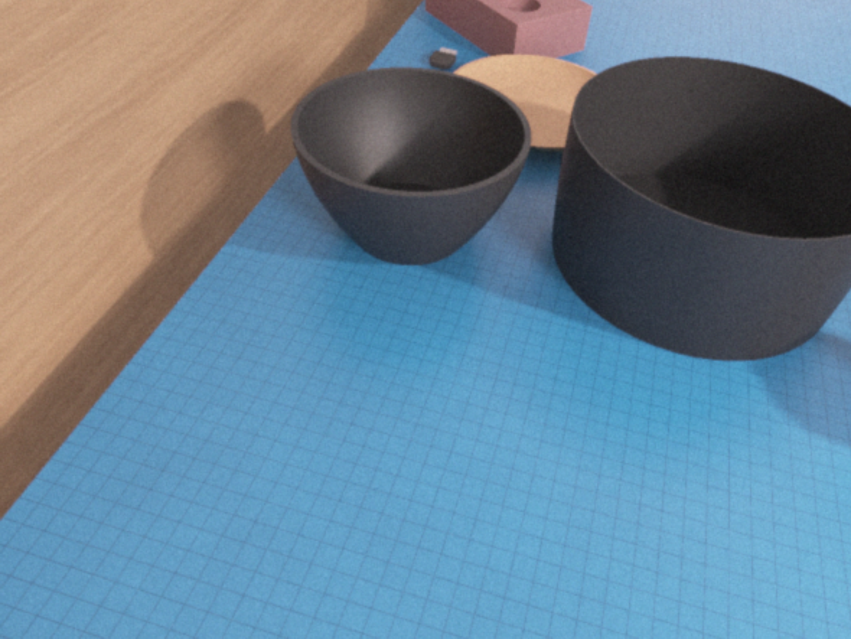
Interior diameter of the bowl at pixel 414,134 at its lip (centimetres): 13 centimetres
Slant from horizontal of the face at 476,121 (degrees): 73°
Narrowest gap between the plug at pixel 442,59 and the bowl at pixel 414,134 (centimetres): 16 centimetres
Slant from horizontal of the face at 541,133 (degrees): 0°
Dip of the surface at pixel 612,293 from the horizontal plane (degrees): 87°
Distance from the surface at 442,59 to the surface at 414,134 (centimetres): 17 centimetres
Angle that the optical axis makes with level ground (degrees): 46°
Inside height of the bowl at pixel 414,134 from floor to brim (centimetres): 7 centimetres
